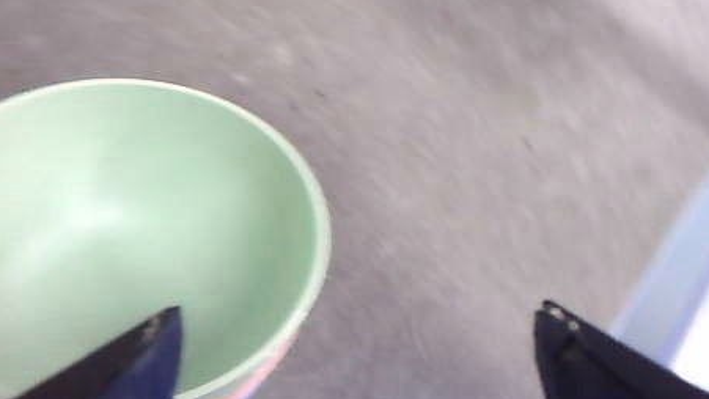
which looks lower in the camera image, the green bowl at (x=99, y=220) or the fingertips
The fingertips.
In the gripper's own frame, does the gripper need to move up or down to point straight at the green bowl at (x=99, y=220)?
Down.
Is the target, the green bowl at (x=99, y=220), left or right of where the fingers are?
Left.
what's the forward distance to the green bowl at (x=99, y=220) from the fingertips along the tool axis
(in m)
0.20 meters.
